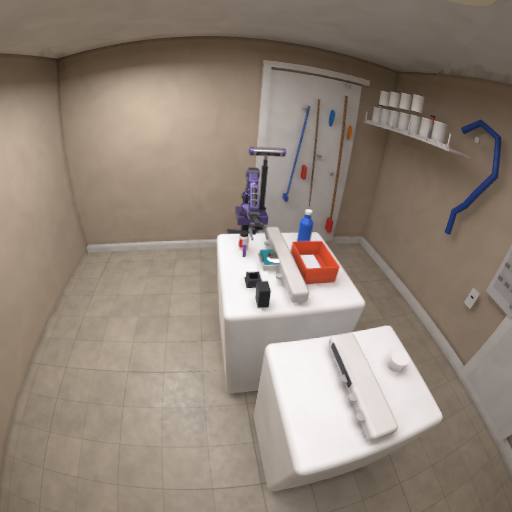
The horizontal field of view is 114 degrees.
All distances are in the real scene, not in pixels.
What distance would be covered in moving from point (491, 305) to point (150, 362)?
3075 millimetres

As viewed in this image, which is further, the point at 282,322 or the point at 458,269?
the point at 458,269

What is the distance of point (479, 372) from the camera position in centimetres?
157.5

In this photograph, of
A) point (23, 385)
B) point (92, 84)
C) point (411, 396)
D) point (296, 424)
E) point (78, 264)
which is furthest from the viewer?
point (78, 264)

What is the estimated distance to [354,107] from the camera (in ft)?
8.500

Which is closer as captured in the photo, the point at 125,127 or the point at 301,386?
the point at 301,386

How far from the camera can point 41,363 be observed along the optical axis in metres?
1.666

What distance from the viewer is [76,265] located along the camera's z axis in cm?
285.7

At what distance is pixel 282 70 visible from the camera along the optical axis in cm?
235.4

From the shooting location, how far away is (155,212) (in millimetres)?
3099

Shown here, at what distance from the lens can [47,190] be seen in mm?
2123

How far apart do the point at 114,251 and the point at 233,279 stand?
2512 millimetres

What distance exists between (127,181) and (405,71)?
12.368 feet

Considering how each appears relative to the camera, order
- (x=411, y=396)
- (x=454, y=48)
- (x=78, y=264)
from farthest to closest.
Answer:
(x=78, y=264) > (x=454, y=48) > (x=411, y=396)

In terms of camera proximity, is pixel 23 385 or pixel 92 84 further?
pixel 92 84

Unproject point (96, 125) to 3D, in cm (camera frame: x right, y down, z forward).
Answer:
(-184.2, -150.7, 231.8)

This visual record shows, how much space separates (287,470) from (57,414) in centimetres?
184.9

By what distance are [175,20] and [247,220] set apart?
1.920 metres

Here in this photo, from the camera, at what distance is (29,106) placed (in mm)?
1516

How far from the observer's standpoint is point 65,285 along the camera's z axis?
2.537m

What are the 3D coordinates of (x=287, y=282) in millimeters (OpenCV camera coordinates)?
(175, 148, 1425)

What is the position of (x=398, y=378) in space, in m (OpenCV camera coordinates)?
(0.648, 0.557, 0.959)

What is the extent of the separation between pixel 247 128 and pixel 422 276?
2.664 meters
